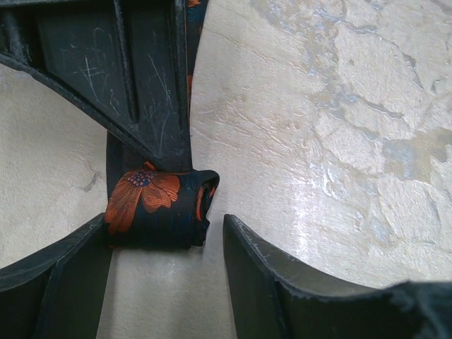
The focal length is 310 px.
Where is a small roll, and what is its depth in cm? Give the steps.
Pixel: (159, 201)
Edges: (108, 202), (205, 214)
Size in pixels = sqrt((205 - 108)^2 + (214 - 202)^2) = 98 px
Physical size ≈ 4.4 cm
Distance = focal length * physical size / size in pixels = 310 * 4.4 / 98 = 13.9 cm
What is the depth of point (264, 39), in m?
0.197
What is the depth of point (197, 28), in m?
0.200
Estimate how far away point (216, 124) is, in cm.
17.5
